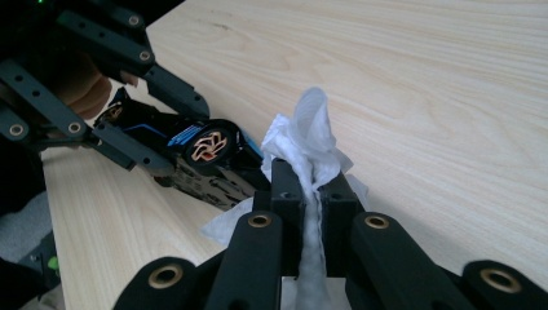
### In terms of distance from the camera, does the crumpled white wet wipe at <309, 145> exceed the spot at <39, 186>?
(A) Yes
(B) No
B

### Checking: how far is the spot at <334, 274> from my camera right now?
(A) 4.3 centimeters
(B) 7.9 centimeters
B

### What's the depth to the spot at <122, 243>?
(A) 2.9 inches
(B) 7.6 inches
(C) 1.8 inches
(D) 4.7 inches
B

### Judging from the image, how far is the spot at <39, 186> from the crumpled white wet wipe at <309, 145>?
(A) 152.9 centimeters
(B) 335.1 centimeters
A

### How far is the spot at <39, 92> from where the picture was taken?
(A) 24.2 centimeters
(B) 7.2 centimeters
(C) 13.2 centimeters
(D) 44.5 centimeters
C

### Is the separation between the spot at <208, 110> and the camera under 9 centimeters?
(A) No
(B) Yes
A

